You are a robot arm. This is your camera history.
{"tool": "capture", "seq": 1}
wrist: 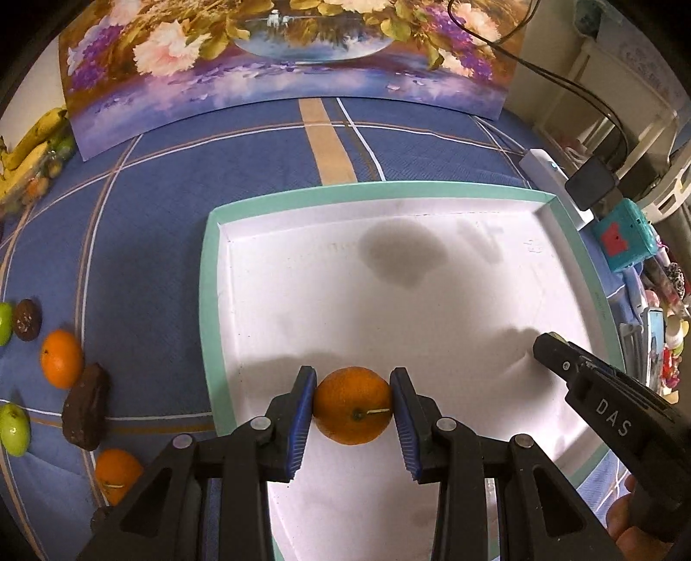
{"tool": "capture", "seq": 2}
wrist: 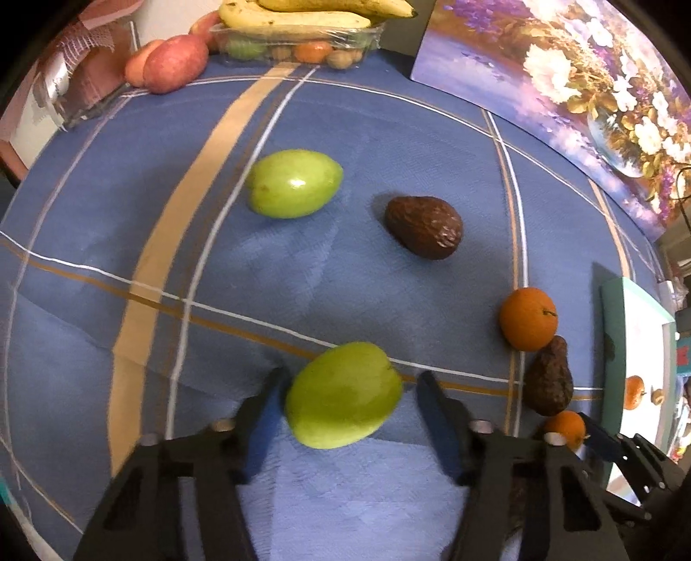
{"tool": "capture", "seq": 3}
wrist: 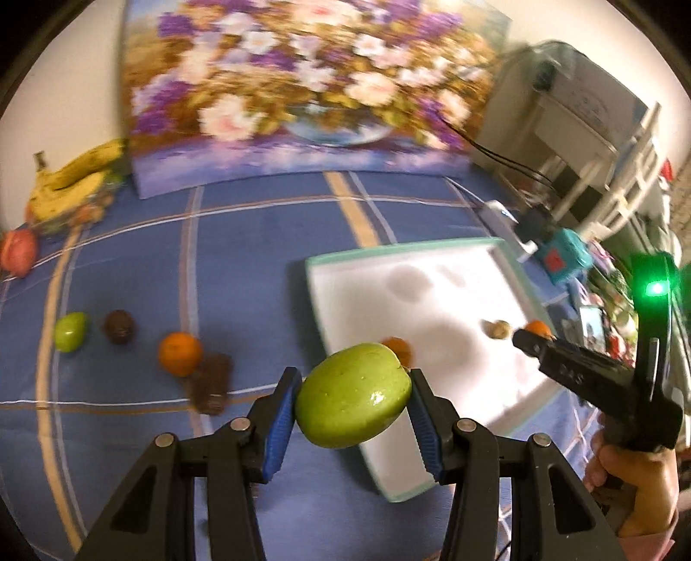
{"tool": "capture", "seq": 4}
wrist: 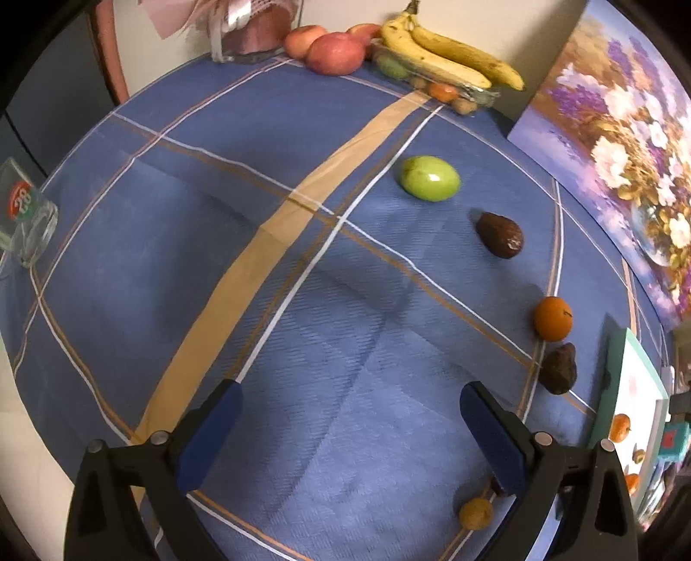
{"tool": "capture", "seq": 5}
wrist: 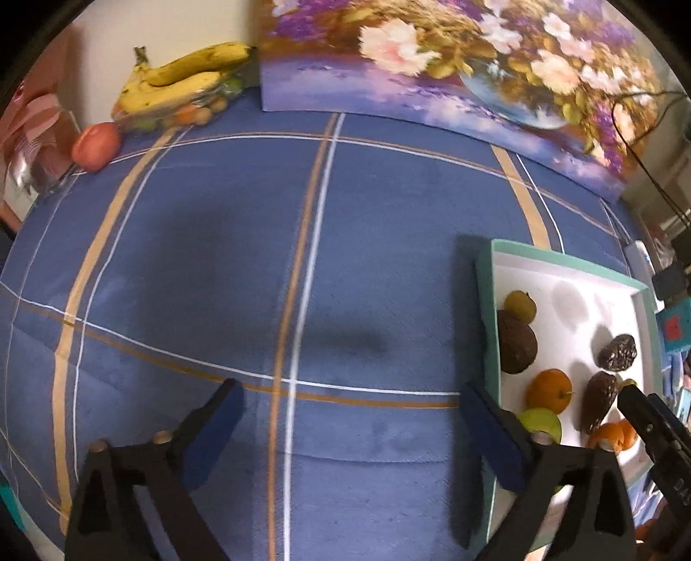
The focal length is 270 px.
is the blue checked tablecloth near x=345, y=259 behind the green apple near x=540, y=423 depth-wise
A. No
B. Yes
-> B
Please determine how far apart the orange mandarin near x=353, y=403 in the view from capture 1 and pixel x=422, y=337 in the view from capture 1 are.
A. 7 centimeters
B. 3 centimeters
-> A
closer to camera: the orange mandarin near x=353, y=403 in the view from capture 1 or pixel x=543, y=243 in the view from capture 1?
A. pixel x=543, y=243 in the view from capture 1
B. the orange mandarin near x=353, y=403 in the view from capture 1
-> B
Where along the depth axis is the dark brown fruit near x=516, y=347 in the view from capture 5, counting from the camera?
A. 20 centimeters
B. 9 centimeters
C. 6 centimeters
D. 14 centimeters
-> D
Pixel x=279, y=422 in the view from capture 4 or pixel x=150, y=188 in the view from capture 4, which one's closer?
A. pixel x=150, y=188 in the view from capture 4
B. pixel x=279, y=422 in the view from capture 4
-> B
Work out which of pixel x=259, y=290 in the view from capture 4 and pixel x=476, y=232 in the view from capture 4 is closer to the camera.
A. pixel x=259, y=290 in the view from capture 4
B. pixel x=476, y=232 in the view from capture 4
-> A
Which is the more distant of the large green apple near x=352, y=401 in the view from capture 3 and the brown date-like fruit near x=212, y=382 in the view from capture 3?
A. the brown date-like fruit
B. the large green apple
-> A
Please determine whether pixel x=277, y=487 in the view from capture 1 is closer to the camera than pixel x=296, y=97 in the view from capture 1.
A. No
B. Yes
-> B
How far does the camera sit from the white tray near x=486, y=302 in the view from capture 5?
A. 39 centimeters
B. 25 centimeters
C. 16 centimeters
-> C
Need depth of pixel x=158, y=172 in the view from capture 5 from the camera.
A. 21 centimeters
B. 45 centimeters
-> A
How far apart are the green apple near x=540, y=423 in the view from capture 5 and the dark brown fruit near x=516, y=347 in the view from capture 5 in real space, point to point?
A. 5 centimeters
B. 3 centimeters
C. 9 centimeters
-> A
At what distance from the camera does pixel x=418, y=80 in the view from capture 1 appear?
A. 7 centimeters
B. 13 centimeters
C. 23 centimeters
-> C
